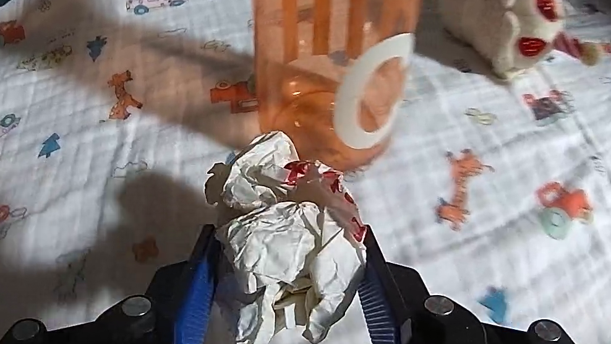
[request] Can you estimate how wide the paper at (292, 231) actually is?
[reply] 3.9cm
